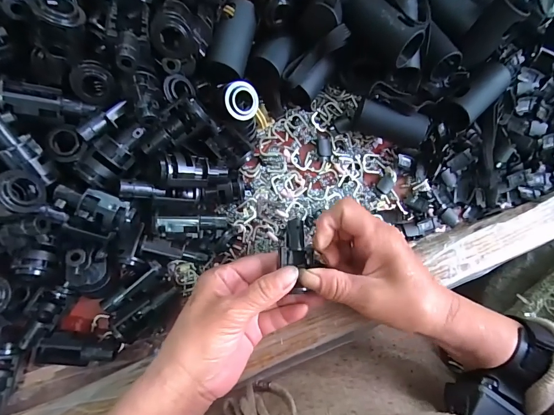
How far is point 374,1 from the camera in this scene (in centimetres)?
26.5

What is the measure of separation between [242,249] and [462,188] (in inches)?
8.47

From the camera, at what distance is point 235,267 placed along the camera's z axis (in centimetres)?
25.0

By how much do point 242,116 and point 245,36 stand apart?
0.07m

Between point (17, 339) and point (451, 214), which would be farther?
point (451, 214)

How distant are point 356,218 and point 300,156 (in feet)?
0.37

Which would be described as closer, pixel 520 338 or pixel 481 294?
pixel 520 338

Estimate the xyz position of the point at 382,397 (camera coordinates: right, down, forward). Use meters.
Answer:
(0.080, 0.143, 0.245)

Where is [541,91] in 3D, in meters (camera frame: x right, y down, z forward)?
(0.255, -0.112, 0.311)

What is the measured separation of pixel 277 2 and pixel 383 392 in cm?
31.7

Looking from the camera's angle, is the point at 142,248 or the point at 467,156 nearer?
the point at 142,248

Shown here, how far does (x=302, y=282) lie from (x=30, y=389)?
0.23 m

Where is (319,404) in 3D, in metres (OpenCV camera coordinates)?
(0.031, 0.143, 0.239)

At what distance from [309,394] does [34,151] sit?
0.850 feet

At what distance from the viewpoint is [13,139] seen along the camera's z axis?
0.780ft

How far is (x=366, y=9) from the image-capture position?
0.27 m

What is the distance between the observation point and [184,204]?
0.26 metres

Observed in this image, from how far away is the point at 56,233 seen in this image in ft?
0.87

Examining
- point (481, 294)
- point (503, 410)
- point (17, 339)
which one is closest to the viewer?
point (503, 410)

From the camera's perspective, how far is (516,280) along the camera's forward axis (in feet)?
1.23

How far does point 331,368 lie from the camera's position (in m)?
0.28

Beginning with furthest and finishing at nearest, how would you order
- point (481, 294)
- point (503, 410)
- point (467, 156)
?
point (481, 294)
point (467, 156)
point (503, 410)

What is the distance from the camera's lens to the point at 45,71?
9.84 inches
